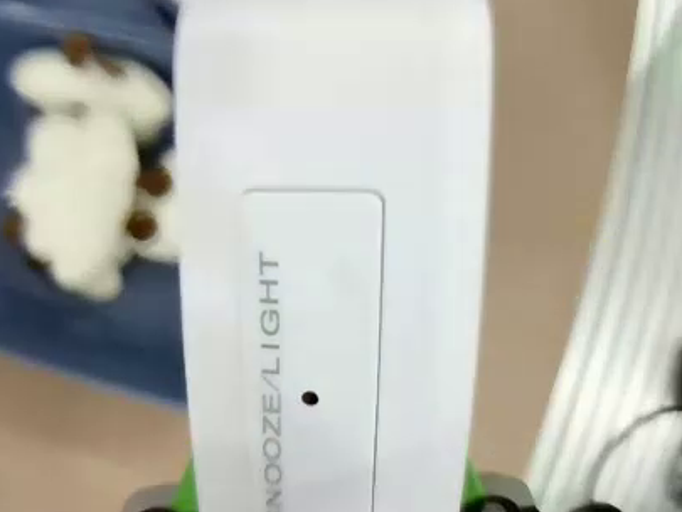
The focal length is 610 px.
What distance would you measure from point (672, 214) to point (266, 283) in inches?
26.48

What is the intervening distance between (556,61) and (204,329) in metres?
0.45

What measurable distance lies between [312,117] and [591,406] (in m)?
0.64

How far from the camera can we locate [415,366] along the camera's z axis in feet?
0.30

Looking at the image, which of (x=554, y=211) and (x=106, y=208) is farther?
(x=554, y=211)

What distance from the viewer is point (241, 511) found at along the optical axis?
0.322 ft

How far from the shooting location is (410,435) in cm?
9.5

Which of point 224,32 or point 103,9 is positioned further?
point 103,9

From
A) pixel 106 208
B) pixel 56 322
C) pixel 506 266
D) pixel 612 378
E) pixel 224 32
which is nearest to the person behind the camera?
pixel 224 32

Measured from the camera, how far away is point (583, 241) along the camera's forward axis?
465 millimetres

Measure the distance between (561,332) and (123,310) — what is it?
0.34 meters

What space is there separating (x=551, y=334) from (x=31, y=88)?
0.42m

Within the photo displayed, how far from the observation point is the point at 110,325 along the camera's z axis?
417 millimetres

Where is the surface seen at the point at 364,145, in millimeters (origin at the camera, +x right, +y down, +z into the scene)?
(3, -16, 85)

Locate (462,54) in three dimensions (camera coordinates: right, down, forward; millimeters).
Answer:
(17, -29, 83)

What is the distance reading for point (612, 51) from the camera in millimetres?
467

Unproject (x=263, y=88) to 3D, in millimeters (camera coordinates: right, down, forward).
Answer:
(-11, -24, 84)

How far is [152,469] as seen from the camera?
0.43 meters

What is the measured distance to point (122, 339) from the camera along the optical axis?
1.372 ft

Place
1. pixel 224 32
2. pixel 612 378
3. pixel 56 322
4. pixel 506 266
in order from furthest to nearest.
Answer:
pixel 612 378, pixel 506 266, pixel 56 322, pixel 224 32

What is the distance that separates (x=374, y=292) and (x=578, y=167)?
0.42 meters

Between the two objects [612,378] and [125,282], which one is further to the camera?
[612,378]

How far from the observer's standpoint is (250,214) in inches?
3.45
